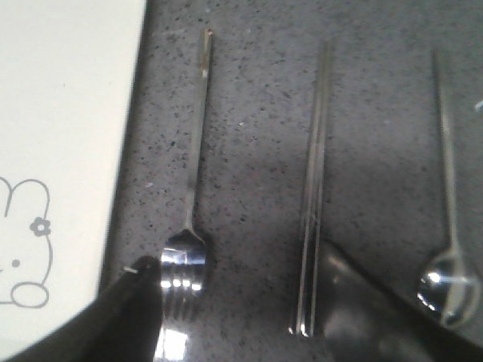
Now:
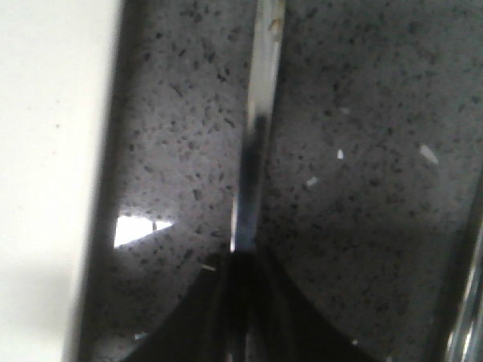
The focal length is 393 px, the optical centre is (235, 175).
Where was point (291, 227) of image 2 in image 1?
[222, 129]
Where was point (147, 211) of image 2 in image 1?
[151, 122]
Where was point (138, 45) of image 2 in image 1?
[148, 50]
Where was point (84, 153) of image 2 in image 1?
[122, 94]
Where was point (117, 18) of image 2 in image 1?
[139, 39]
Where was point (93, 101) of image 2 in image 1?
[127, 72]
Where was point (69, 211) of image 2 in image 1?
[113, 120]
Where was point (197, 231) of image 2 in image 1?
[175, 132]
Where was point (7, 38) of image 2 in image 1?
[89, 47]
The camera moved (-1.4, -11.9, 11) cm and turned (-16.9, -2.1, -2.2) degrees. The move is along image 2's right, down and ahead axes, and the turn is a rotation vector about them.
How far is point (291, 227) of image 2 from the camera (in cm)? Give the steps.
Match in image 1: (222, 129)
Lens distortion: small
With the camera's turn undone = (222, 129) rotated by (16.9, 2.1, 2.2) degrees = (240, 3)
Shift in y = 3 - 227 = -224 px
Pixels from centre = 3 - 175 = -172 px
Depth = (focal length × move down - pixels from centre × move ahead) / shift = (393 × (-11.9) - (-172) × 11) / (-224) = (-4676.7 - (-1892)) / (-224) = -2784.7 / (-224) = 12.4 cm
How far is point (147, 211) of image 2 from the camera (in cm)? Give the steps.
Match in image 1: (151, 122)
Lens distortion: small
With the camera's turn undone = (151, 122) rotated by (16.9, 2.1, 2.2) degrees = (164, -7)
Shift in y = -7 - 211 = -218 px
Pixels from centre = -7 - 175 = -182 px
Depth = (focal length × move down - pixels from centre × move ahead) / shift = (393 × (-11.9) - (-182) × 11) / (-218) = (-4676.7 - (-2002)) / (-218) = -2674.7 / (-218) = 12.3 cm
